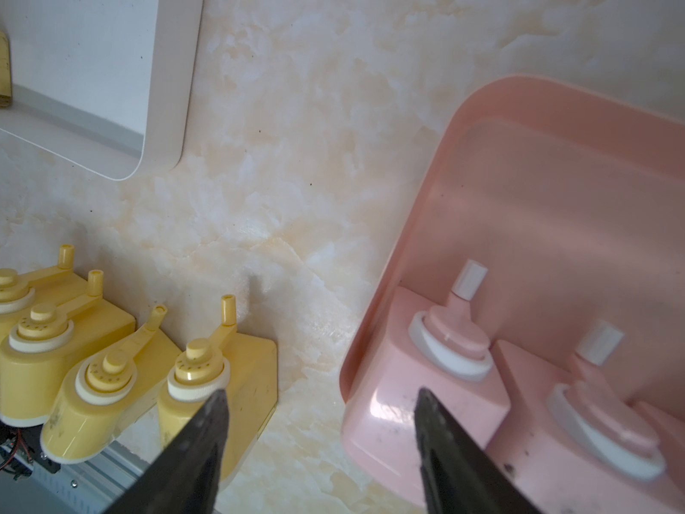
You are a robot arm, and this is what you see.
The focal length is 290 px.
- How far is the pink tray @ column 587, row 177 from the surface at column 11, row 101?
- ~455 mm.
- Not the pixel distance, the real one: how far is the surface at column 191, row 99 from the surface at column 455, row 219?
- ~202 mm.
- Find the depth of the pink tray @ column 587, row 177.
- ~159 mm.
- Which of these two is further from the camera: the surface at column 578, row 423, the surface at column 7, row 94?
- The surface at column 7, row 94.
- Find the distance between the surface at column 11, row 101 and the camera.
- ~240 mm.
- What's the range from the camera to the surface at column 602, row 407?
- ~121 mm.
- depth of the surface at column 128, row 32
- ~200 mm.
